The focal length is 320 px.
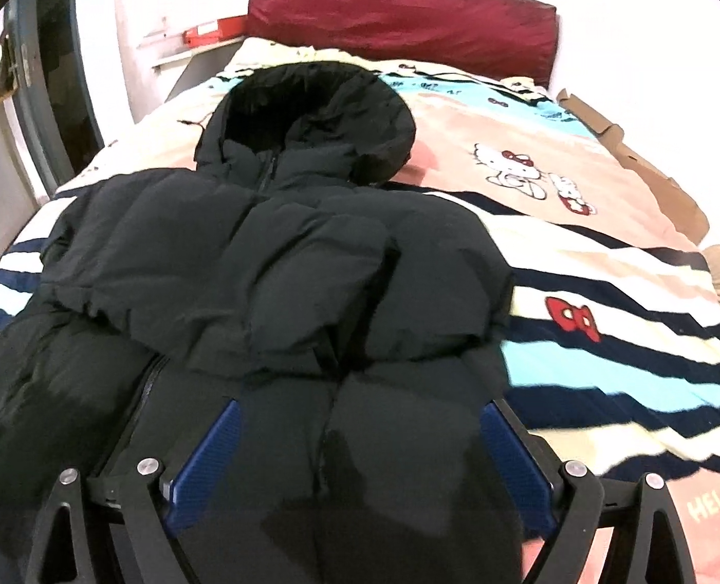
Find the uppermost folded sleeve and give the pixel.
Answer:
(305, 281)

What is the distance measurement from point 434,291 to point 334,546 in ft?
0.529

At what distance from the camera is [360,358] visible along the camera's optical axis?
0.202 meters

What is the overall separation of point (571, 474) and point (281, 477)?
0.130 m

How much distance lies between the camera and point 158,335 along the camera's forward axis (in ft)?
0.607

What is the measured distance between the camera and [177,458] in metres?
0.066

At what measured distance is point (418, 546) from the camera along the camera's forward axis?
11.2 cm

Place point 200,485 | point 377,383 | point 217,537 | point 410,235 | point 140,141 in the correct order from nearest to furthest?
1. point 200,485
2. point 217,537
3. point 377,383
4. point 410,235
5. point 140,141

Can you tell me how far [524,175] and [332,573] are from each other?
633 millimetres

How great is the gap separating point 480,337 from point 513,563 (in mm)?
158

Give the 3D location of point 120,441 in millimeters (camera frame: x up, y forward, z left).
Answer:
(-86, 133, 144)

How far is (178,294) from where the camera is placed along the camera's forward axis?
192 mm

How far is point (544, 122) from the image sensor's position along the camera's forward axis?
2.545 feet

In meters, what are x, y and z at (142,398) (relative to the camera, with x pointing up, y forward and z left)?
(-0.067, 0.162, 0.143)

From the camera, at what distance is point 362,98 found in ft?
1.405

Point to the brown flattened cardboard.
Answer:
(654, 189)

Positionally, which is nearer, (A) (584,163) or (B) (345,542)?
(B) (345,542)

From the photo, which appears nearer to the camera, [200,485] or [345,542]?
[200,485]

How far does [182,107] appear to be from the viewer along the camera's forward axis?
0.754 metres
